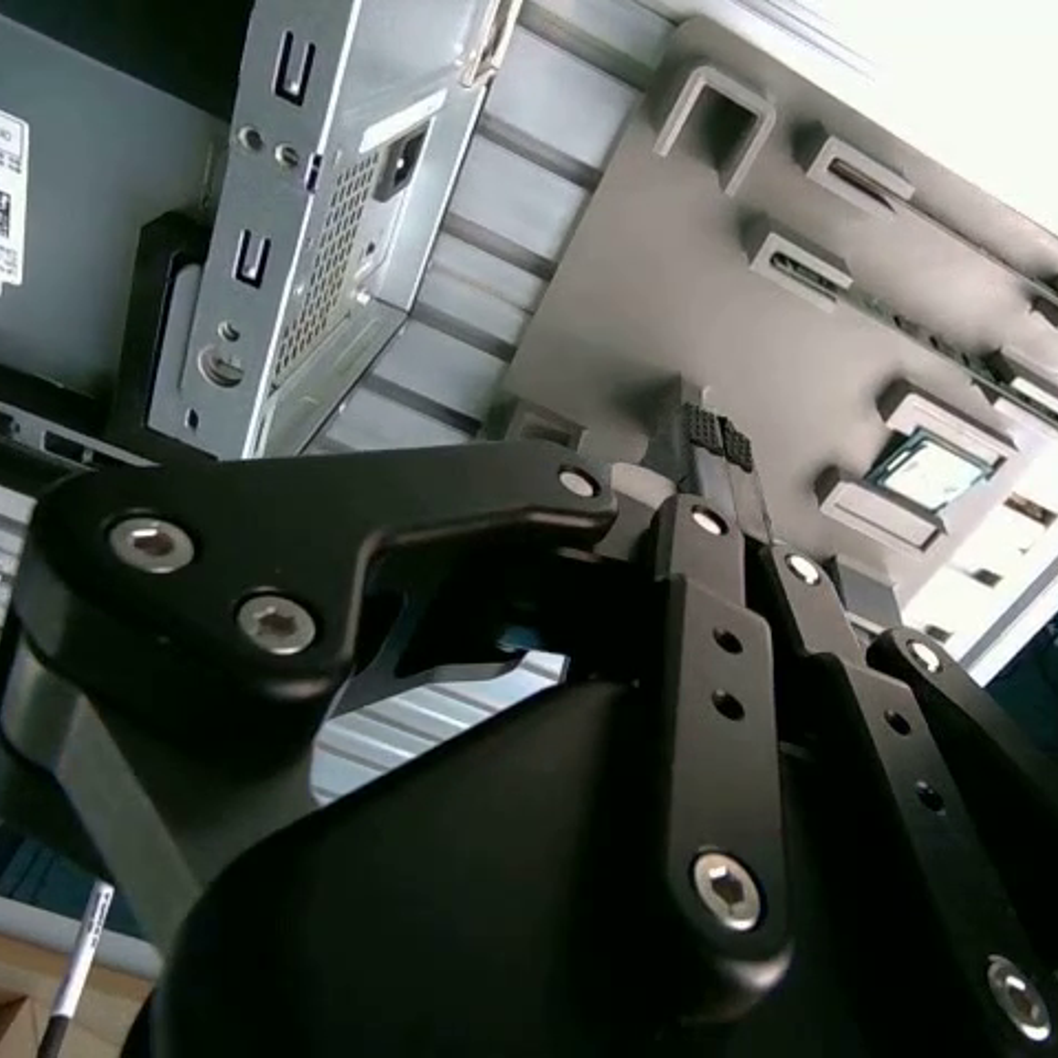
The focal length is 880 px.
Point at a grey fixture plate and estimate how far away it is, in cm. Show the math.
Location: (657, 298)
Edge pixels: (594, 201), (1021, 470)
Apparent span = sqrt((1021 - 594)^2 + (470 - 201)^2) = 505 px
Real span ≈ 21.2 cm
Distance from the camera = focal length * real span / apparent span = 880 * 21.2 / 505 = 36.9 cm
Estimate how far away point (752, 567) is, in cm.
13.3
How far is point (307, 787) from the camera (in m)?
0.073
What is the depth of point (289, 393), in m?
0.264
